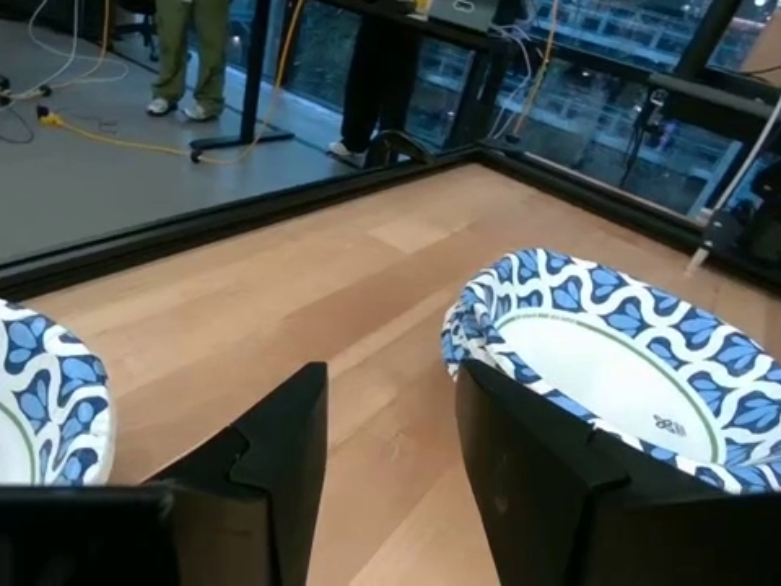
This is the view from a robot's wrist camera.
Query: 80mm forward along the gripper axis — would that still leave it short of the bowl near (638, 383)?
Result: yes
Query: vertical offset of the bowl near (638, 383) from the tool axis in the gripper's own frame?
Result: down: 102mm
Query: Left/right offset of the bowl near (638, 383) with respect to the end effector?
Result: right: 170mm
